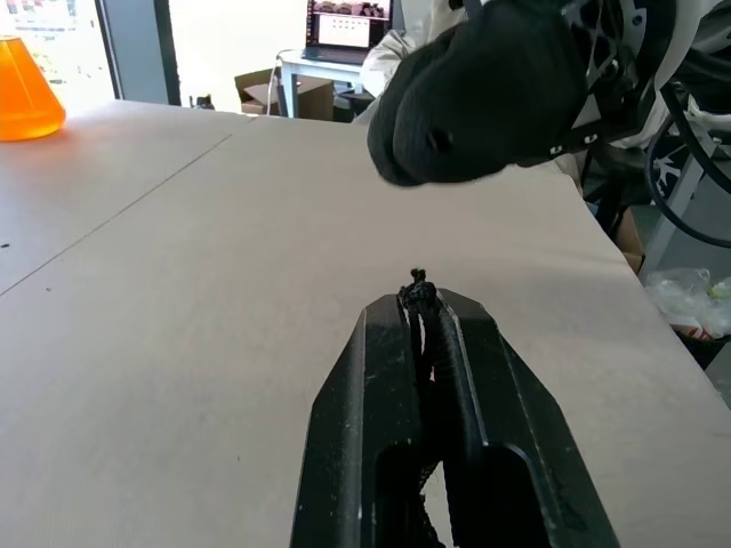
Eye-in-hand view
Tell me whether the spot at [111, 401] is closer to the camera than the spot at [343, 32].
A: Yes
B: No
A: Yes
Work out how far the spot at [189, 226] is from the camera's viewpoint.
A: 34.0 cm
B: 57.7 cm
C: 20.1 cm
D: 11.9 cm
A: 34.0 cm
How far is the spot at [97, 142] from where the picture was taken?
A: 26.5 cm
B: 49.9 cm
B: 49.9 cm
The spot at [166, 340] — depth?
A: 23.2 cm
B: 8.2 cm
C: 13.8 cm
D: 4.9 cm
A: 23.2 cm
